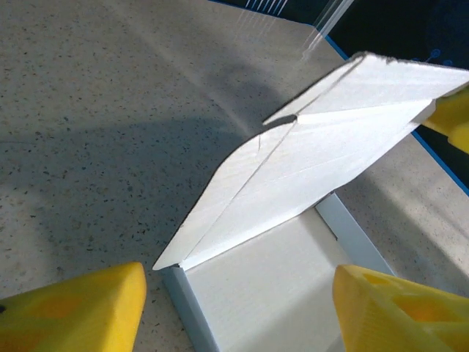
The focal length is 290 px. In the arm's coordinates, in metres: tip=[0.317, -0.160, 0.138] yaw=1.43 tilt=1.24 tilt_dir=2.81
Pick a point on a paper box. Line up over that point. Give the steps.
Paper box: pixel (251, 258)
Going straight down, the gripper lands at: (144, 346)
Offset right in the picture ≈ 0.078 m
Offset up in the picture ≈ 0.076 m
Picture right, in the arm's axes = (cos(yaw), sin(yaw)) = (cos(1.43), sin(1.43)) = (0.140, 0.990)
Picture up, in the arm's axes = (-sin(yaw), cos(yaw)) = (-0.990, 0.140)
Move = offset right × picture right + offset up × picture up = 0.078 × (0.140, 0.990) + 0.076 × (-0.990, 0.140) = (-0.064, 0.088) m
Goal = tip + move = (0.317, -0.160) + (-0.064, 0.088) = (0.253, -0.072) m
Length of the move = √((-0.064)² + 0.088²) = 0.109 m
Lined up already (within 0.02 m)? 0.109 ≥ 0.02, so no
